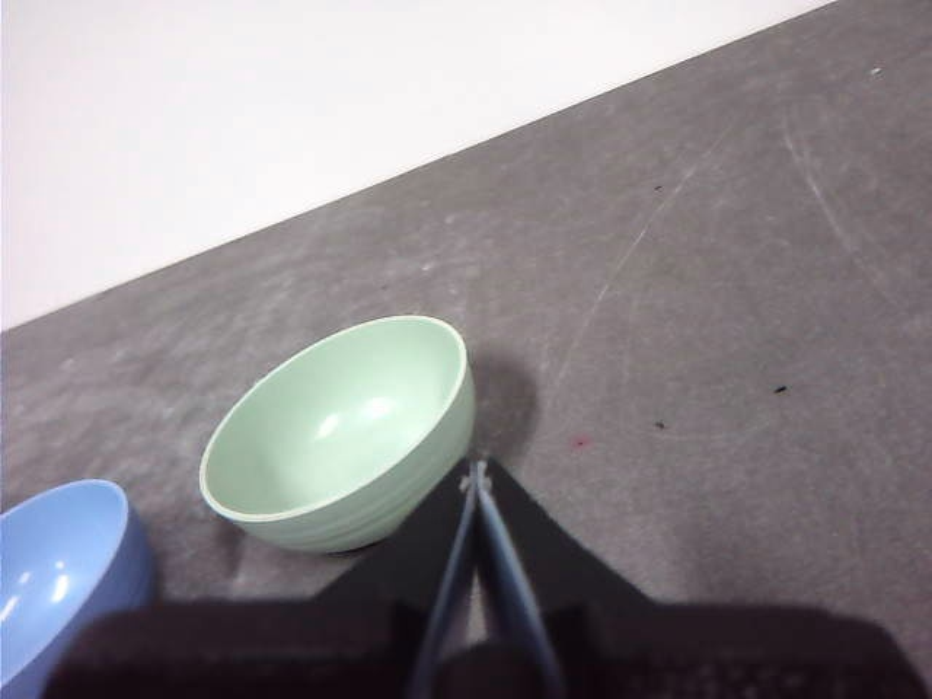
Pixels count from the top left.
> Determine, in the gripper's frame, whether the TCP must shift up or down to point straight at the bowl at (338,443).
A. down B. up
A
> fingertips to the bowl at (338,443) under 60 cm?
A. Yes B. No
A
